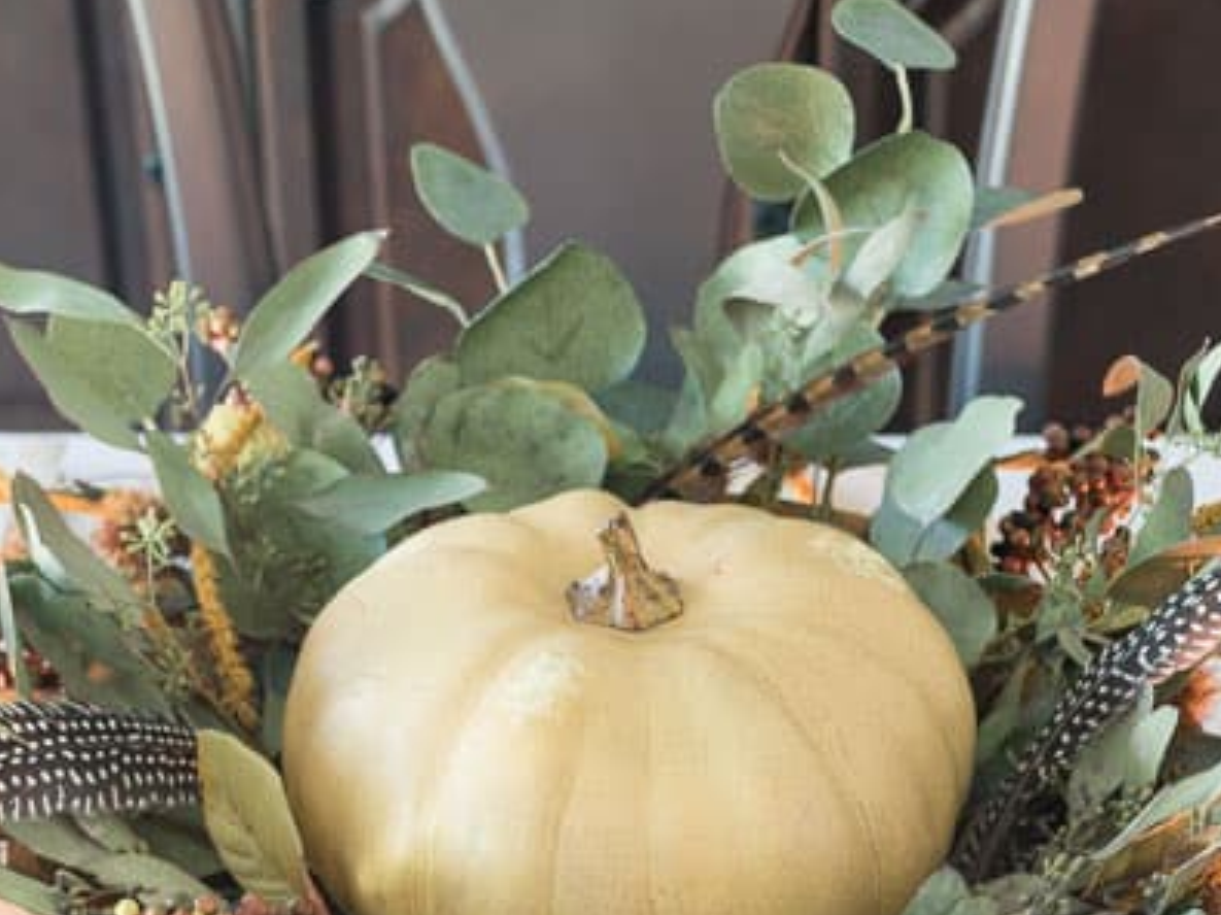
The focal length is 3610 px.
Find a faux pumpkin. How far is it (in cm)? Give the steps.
Location: (622, 758)
Edges: (289, 771), (969, 740)
Span in pixels = sqrt((969 - 289)^2 + (771 - 740)^2) = 681 px
Real span: about 19.9 cm
Depth = focal length * real span / span in pixels = 3610 * 19.9 / 681 = 105.5 cm
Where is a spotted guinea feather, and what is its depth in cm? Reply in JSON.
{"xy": [1160, 659], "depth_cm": 104.8}
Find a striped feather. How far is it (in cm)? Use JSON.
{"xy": [959, 319], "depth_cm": 114.9}
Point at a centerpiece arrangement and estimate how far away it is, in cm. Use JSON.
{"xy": [669, 833], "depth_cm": 103.4}
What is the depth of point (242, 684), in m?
1.147
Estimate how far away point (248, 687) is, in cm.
114.9
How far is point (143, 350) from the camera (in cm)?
115.4
